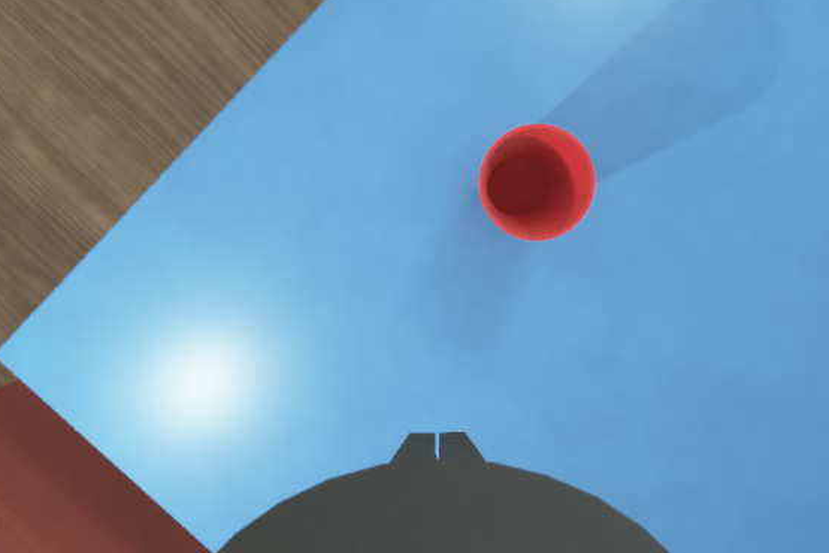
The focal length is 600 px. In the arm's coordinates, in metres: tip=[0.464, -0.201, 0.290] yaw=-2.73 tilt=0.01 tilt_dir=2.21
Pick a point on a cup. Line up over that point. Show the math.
Cup: at (536, 181)
Spot straight below the gripper: (433, 277)
Gap right in the image ≈ 0.087 m
Gap up in the image ≈ 0.079 m
Image right, in the arm's axes = (cos(yaw), sin(yaw)) = (cos(-2.73), sin(-2.73)) = (-0.916, -0.400)
Image up, in the arm's axes = (-sin(yaw), cos(yaw)) = (0.400, -0.916)
Move = gap right × image right + gap up × image up = 0.087 × (-0.916, -0.400) + 0.079 × (0.400, -0.916) = (-0.048, -0.107) m
Goal = tip + move = (0.464, -0.201) + (-0.048, -0.107) = (0.416, -0.308) m
Distance to move = √((-0.048)² + (-0.107)²) = 0.117 m
Lined up before the move (within 0.02 m)? 0.117 ≥ 0.02, so no
